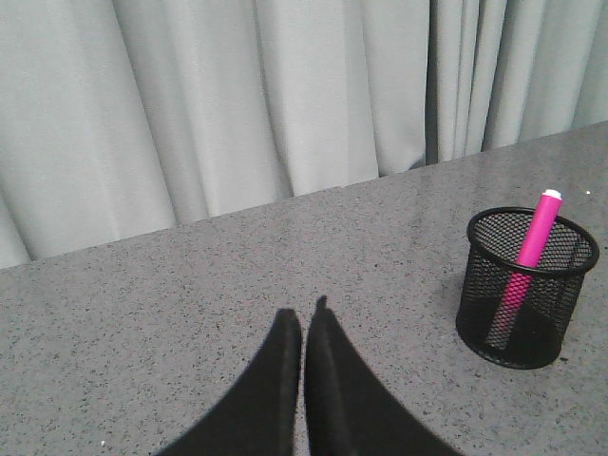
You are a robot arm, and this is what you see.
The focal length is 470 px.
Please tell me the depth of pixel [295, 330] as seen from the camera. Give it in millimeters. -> 98mm
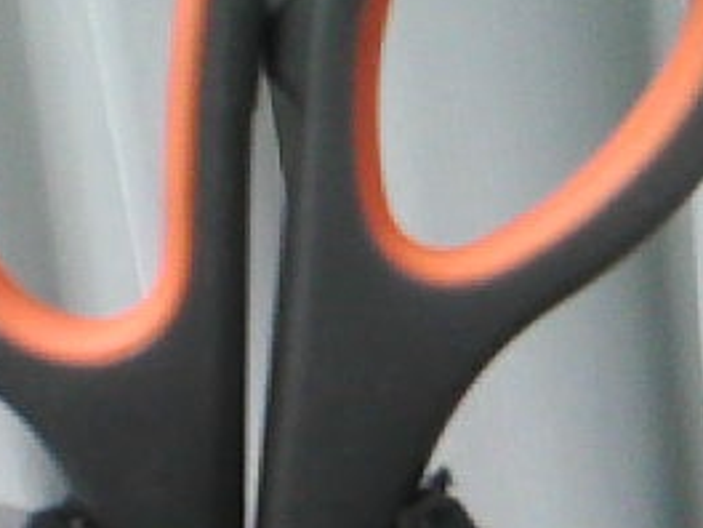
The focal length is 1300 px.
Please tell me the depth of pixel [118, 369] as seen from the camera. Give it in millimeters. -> 119mm
